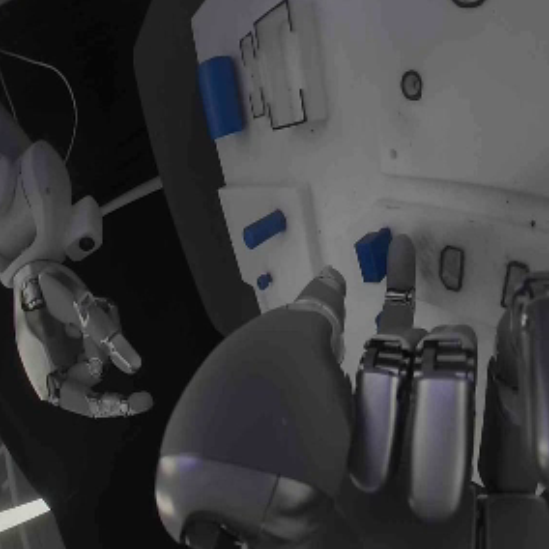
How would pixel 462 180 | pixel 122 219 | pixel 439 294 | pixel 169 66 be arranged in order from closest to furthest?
pixel 462 180, pixel 439 294, pixel 169 66, pixel 122 219

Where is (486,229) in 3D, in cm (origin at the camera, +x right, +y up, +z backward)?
(10.2, 2.1, -9.9)

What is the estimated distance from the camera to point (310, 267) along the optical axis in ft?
0.727

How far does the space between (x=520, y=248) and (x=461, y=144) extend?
0.167 feet

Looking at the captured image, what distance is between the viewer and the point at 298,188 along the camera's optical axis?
0.203 meters

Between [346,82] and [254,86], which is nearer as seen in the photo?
[346,82]

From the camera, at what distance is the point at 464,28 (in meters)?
0.074

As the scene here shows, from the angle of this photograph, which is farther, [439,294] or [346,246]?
[346,246]

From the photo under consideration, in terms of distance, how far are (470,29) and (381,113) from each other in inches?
2.36

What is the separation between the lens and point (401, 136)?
0.399 feet

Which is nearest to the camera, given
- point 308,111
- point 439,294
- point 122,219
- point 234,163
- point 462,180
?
point 462,180

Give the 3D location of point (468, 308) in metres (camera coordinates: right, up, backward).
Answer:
(0.110, -0.014, -0.120)

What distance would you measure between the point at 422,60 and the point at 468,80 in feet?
0.080

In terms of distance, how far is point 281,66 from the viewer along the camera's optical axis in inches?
6.27

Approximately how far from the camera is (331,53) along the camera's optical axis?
14.4 cm

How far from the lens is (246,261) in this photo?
31.7 cm

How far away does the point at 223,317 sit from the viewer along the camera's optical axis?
0.558 m

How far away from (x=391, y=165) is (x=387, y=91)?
33 mm

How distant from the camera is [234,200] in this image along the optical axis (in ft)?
0.928

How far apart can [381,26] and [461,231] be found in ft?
0.322

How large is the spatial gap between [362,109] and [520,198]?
10.0cm

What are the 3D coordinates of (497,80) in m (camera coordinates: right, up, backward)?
(0.089, 0.071, -0.072)
